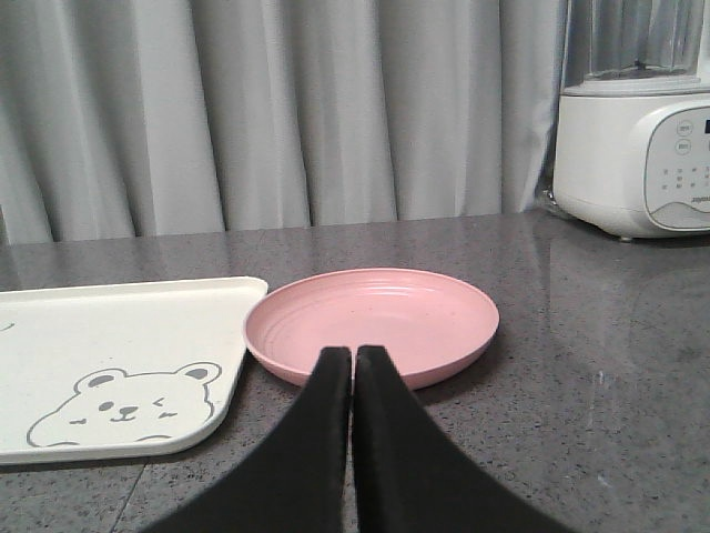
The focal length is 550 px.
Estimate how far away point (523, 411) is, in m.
0.344
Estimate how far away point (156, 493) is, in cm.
29.4
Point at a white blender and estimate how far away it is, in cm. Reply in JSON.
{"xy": [638, 156], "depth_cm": 58.4}
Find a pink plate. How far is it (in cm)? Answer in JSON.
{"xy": [372, 317], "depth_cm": 47.2}
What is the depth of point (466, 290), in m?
0.468
